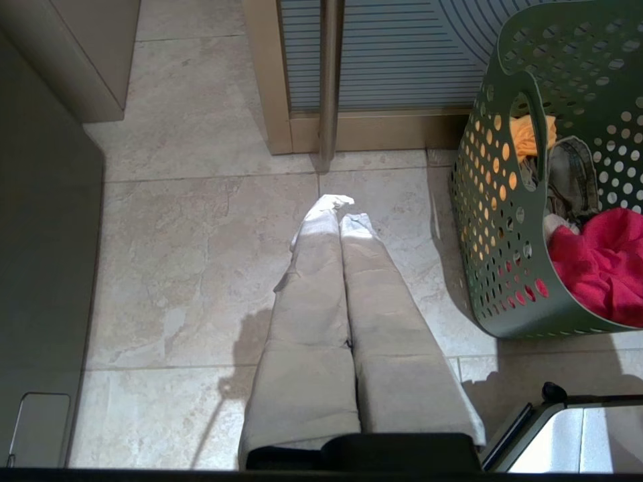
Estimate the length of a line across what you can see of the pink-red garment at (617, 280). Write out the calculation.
Real size ≈ 15.3 cm
Edge pixels: (595, 216), (634, 326)
Size in the image = √((634 − 595)² + (326 − 216)²) = 117 px
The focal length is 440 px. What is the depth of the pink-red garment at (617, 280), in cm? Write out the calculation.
Depth = focal length × real size / size in the image = 440 × 15.3 / 117 = 57.5 cm
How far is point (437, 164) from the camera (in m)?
0.808
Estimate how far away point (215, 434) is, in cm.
66.6
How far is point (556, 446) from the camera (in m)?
0.405
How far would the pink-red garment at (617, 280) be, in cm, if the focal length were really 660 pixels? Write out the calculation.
Depth = focal length × real size / size in the image = 660 × 15.3 / 117 = 86.3 cm
